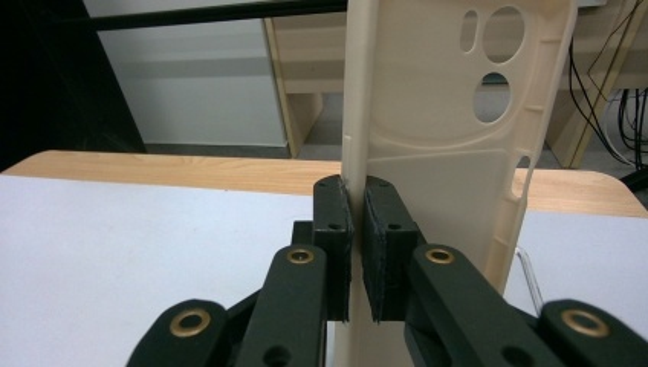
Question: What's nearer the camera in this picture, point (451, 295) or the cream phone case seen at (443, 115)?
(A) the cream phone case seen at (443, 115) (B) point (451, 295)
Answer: B

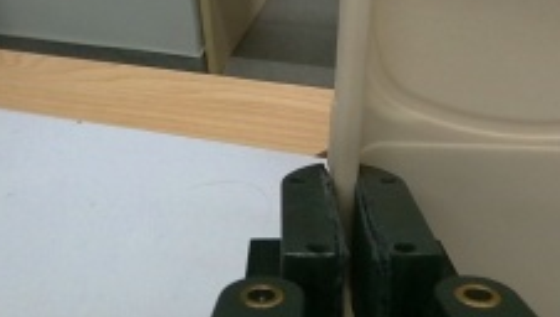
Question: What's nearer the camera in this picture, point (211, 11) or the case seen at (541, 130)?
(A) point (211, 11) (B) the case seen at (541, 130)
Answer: B

